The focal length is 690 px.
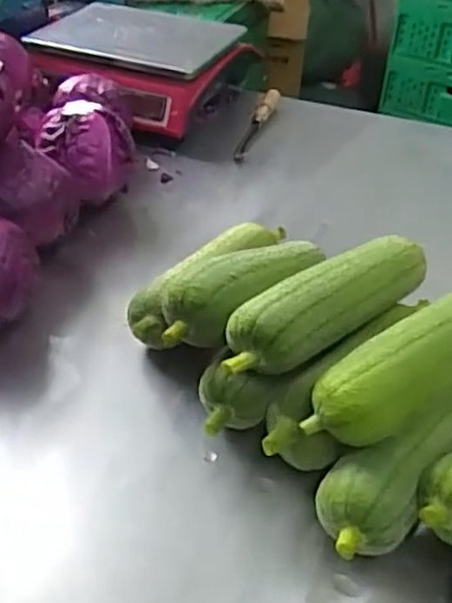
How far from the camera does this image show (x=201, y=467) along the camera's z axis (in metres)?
0.542

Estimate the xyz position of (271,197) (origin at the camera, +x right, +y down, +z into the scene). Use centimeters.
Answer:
(5.5, -12.7, 83.4)

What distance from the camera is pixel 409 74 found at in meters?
1.786

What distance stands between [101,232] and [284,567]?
0.428m

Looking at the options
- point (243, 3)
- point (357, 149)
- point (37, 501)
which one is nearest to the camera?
point (37, 501)

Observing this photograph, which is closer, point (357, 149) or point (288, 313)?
point (288, 313)

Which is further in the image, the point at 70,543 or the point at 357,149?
the point at 357,149

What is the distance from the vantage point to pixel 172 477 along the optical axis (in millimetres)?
535

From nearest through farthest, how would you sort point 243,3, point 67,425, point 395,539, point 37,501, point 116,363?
point 395,539 < point 37,501 < point 67,425 < point 116,363 < point 243,3

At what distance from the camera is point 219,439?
1.823ft

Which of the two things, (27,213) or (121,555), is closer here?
(121,555)

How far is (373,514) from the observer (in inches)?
18.09

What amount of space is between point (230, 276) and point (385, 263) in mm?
125

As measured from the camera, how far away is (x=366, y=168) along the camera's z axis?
2.793 ft

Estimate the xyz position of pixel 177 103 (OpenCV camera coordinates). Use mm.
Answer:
(-61, -250, 850)

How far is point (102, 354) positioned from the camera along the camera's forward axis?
632mm

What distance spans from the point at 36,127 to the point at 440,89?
1.327 metres

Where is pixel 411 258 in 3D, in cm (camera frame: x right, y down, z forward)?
(15.3, -3.6, 57.5)

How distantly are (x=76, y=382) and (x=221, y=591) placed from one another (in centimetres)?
22.1

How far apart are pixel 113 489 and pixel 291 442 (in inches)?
5.45

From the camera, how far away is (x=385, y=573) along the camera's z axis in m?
0.490

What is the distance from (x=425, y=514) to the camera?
0.453 m

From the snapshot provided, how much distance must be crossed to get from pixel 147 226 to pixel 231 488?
362mm
